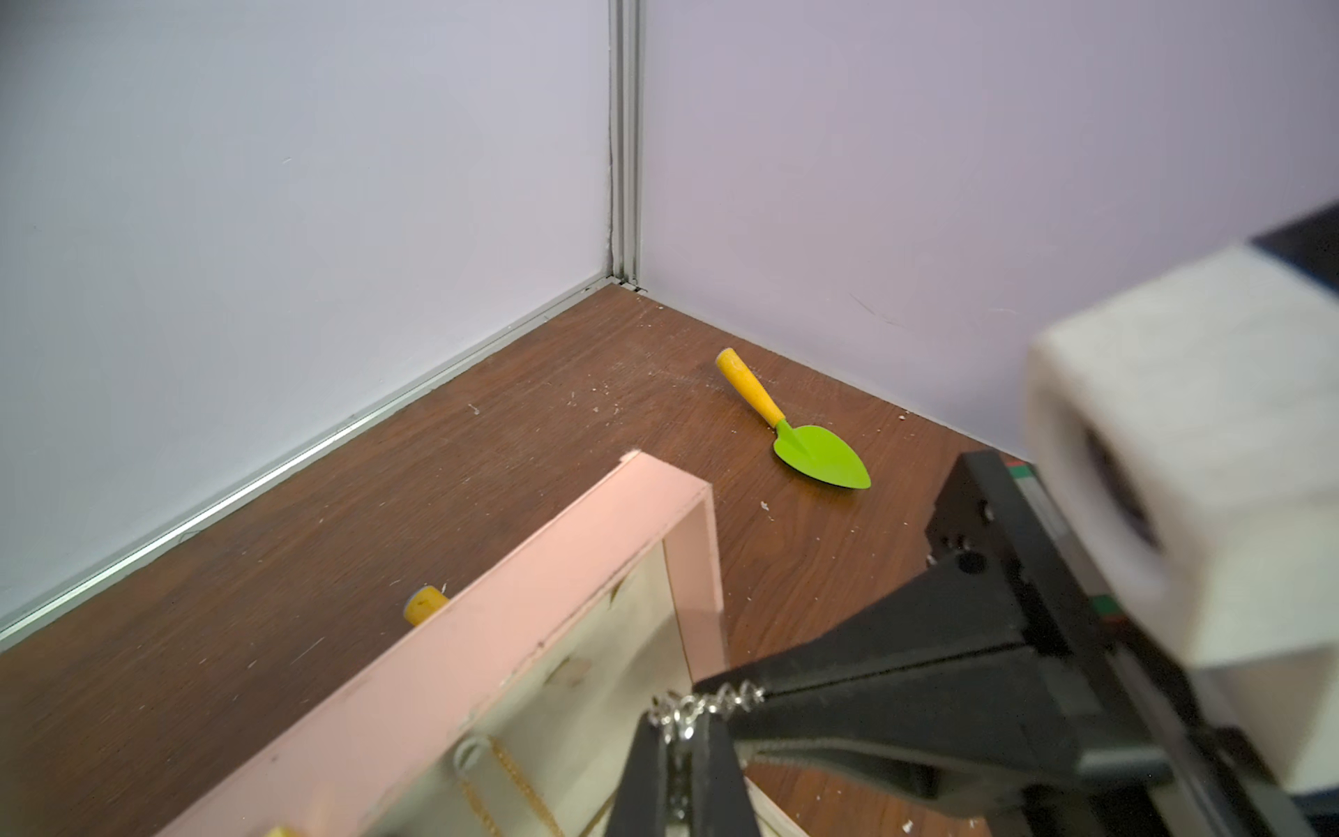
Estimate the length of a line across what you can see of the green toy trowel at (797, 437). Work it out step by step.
Actual size ≈ 17.4 cm
Opposite edges: (726, 379), (858, 488)
Size in the image = sqrt((858 - 726)^2 + (488 - 379)^2) = 171 px
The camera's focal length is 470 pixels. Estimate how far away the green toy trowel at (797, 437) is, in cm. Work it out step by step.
Depth = focal length * actual size / size in the image = 470 * 17.4 / 171 = 47.8 cm
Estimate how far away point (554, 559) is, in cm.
11.3
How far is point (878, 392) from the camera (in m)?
0.618
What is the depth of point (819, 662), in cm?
11.0
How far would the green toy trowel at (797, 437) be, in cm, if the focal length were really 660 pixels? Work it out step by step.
Depth = focal length * actual size / size in the image = 660 * 17.4 / 171 = 67.2 cm
